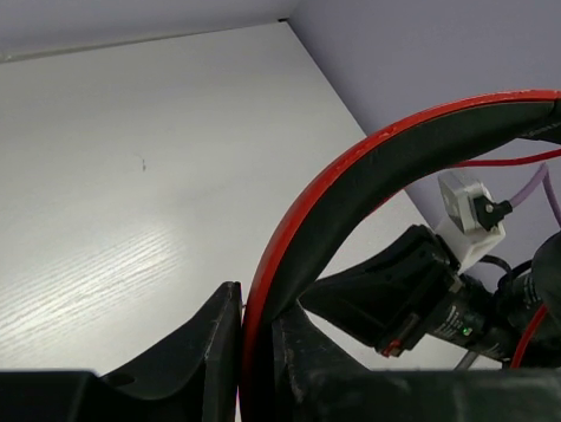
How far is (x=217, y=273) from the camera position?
0.598m

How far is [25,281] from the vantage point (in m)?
0.475

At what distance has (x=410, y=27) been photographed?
79.9 cm

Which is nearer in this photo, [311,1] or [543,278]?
[543,278]

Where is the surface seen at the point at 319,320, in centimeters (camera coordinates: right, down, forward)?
(5.5, 15.6, 64.6)

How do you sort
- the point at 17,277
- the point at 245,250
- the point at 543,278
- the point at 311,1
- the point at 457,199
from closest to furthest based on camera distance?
the point at 543,278
the point at 457,199
the point at 17,277
the point at 245,250
the point at 311,1

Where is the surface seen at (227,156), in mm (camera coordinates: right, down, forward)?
(-80, -80, 697)

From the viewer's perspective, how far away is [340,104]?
0.905 m

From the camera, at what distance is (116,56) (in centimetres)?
67.5

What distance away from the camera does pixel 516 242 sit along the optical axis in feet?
2.637

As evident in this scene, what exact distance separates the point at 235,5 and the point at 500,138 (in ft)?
2.528

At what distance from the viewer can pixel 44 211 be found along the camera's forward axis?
51.9cm

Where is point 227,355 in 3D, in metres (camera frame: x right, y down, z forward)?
(-0.012, 0.033, 0.103)

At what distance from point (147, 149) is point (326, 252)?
0.553 m

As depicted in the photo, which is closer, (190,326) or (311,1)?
(190,326)

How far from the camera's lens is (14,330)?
17.68 inches

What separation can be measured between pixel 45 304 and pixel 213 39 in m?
0.523

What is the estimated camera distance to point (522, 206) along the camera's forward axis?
77.7cm

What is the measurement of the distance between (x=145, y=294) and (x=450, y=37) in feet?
2.023

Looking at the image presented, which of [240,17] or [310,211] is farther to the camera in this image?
[240,17]

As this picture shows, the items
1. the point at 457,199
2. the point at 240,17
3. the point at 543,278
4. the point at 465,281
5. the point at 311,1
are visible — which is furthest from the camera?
the point at 311,1

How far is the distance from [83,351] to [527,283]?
42.5 centimetres

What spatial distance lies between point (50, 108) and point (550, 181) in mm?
738
